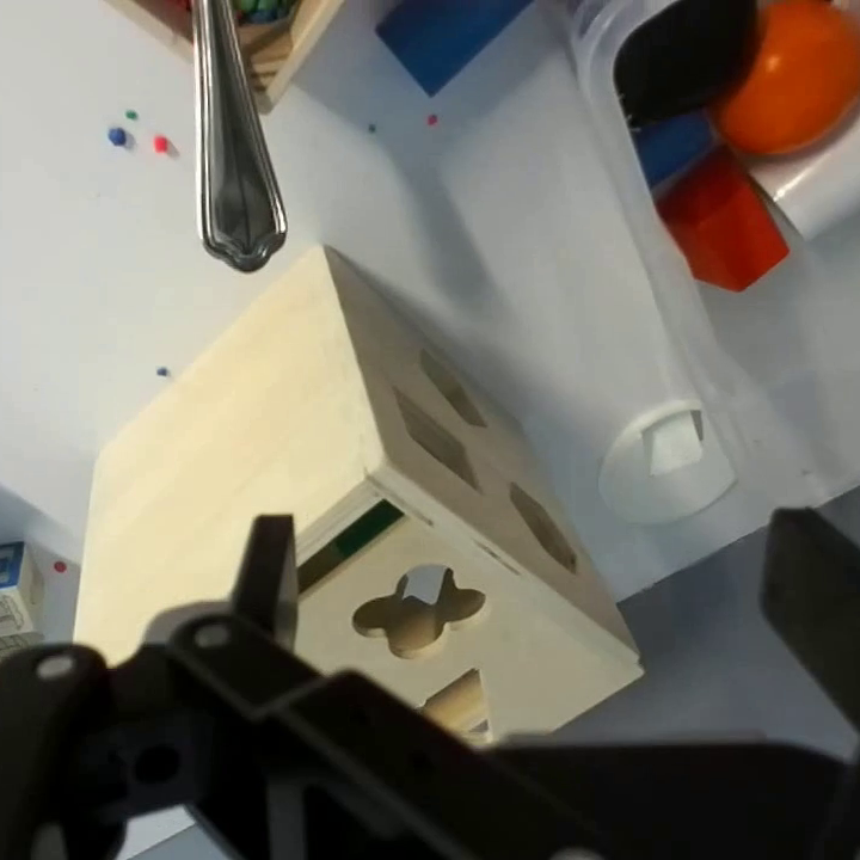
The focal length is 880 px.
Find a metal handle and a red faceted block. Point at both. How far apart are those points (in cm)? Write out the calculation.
Metal handle: at (240, 178), depth ~ 24.3 cm
Red faceted block: at (724, 226), depth ~ 32.6 cm
Offset across the image ~ 16.7 cm
Depth offset = 32.6 - 24.3 = 8.3 cm
Distance = sqrt(offset across the image**2 + depth offset**2) = sqrt(16.7**2 + 8.3**2) = 18.6 cm
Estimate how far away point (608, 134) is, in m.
0.220
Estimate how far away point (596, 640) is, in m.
0.290
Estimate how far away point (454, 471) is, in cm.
27.9
